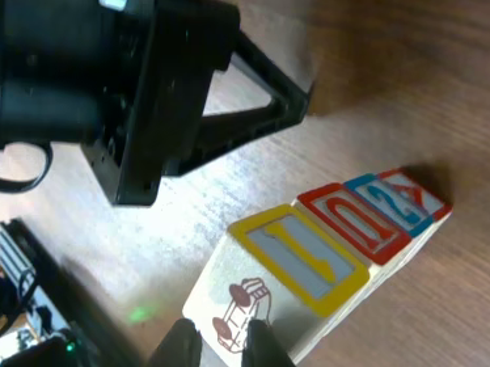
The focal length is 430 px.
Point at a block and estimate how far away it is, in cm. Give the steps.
Location: (404, 212)
Endpoints: (358, 177), (425, 228)
Span in pixels = sqrt((425 - 358)^2 + (228 - 177)^2) = 84 px
True span ≈ 3.0 cm
Distance from the camera = focal length * true span / span in pixels = 430 * 3.0 / 84 = 15.4 cm
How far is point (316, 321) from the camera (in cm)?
10.0
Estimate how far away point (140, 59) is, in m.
0.115
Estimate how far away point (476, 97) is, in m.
0.163
